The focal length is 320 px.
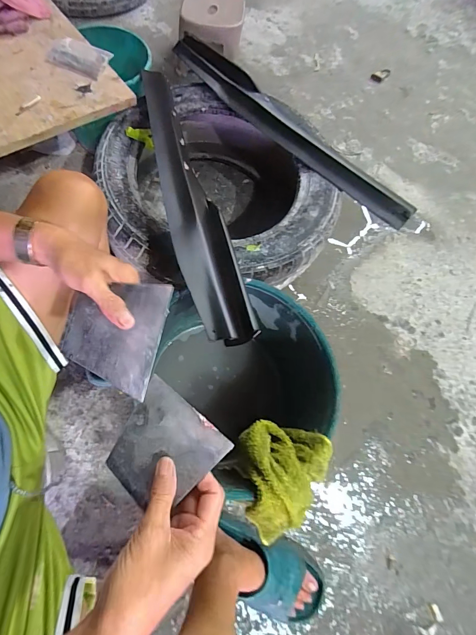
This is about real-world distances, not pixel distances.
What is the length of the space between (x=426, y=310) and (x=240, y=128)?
2.428 ft

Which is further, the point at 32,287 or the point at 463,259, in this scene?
the point at 463,259

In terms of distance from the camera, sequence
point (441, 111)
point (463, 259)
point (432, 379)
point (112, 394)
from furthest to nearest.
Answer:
1. point (441, 111)
2. point (463, 259)
3. point (432, 379)
4. point (112, 394)

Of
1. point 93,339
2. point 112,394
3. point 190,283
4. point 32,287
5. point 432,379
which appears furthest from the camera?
point 432,379

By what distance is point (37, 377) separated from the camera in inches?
17.16

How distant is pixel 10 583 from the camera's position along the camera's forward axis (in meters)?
0.349

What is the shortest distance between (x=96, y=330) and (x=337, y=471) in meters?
0.674

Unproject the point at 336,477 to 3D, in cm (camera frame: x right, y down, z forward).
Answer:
(18.8, 32.2, 80.0)

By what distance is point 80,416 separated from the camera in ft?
2.342

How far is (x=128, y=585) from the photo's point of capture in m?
0.260

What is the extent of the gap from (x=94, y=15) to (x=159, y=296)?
5.108 feet

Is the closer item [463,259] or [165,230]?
[165,230]

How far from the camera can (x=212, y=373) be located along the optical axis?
70.2 centimetres

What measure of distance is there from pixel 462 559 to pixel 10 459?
0.877 m

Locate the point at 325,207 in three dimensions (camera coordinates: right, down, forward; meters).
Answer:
(0.186, -0.263, 0.753)

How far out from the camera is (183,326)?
66.9 centimetres

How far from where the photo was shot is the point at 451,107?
4.310 ft

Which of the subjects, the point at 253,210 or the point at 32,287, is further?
the point at 253,210

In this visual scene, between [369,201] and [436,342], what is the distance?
16.69 inches

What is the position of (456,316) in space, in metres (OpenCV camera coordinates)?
(0.563, -0.027, 1.006)

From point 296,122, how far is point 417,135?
0.658 m

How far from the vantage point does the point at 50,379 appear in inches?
18.47

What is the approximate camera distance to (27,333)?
1.349 ft
